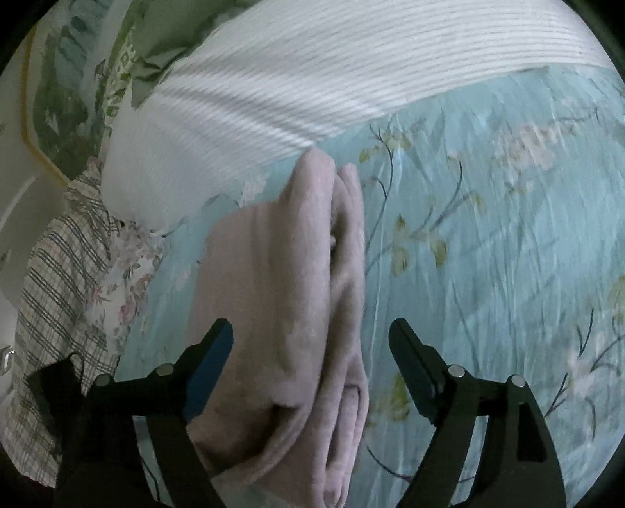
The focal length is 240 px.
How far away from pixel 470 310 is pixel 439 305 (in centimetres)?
2.1

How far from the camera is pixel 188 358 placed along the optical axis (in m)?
0.08

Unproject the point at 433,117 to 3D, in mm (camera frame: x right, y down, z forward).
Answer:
(133, -152, 202)

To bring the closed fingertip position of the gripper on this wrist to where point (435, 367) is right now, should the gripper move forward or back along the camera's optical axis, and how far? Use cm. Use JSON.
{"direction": "back", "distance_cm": 5.9}

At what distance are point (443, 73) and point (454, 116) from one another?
8.7 cm

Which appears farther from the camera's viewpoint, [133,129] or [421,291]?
[133,129]

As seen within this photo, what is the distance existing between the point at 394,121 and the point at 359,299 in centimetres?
21.8

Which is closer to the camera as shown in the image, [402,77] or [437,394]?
[437,394]

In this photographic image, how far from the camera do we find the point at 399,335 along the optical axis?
3.67 inches

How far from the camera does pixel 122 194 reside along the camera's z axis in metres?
0.52

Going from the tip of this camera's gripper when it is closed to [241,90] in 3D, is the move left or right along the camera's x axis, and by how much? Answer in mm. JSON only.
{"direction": "left", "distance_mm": 99}

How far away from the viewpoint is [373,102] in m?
0.26

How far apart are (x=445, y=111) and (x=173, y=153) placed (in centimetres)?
45.4

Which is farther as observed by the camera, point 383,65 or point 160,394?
point 383,65

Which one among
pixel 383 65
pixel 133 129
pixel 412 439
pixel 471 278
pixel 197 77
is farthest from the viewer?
pixel 133 129

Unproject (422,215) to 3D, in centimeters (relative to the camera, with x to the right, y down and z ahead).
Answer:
(8.4, -3.2, 16.3)

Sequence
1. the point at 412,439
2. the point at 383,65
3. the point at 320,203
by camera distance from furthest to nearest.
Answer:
the point at 383,65
the point at 320,203
the point at 412,439

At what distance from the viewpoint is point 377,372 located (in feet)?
0.45

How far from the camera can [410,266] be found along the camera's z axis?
0.15 meters

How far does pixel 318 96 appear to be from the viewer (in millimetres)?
272

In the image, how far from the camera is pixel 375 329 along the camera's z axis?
0.15 meters

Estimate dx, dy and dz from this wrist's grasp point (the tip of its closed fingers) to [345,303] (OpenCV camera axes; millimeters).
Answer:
(23, -7, 29)

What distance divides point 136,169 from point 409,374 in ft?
2.03

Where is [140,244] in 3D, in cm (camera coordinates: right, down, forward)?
(-55.2, -4.8, 65.4)

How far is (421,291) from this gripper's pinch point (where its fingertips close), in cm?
7.3

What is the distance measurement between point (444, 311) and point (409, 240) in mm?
59

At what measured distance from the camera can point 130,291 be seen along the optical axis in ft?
1.92
